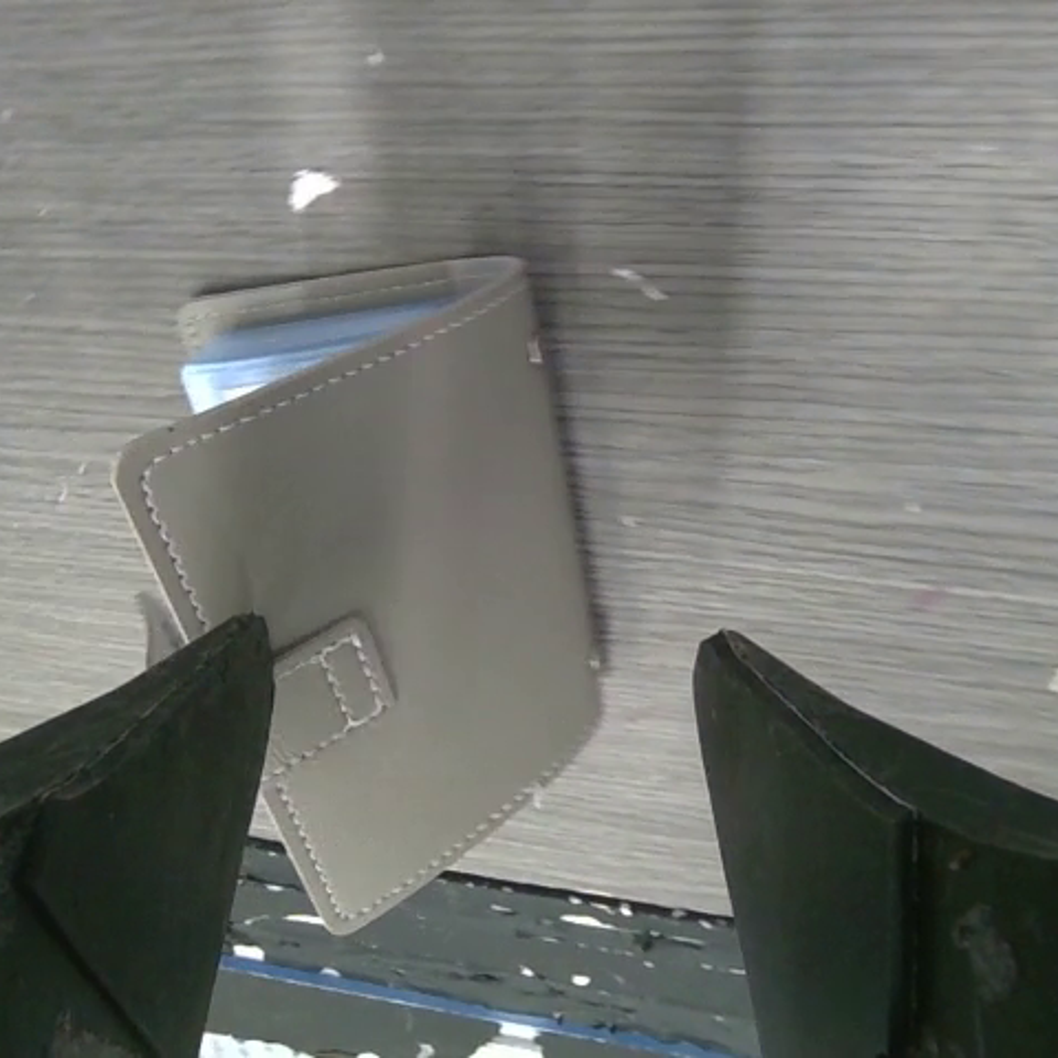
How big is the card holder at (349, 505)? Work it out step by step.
Physical span ≈ 12.1 cm
Opposite edges: (306, 283), (414, 886)
Span in the image = √((414 - 306)² + (886 - 283)²) = 613 px
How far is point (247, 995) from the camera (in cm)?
33.4
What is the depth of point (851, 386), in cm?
17.9
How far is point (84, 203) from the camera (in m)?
0.193
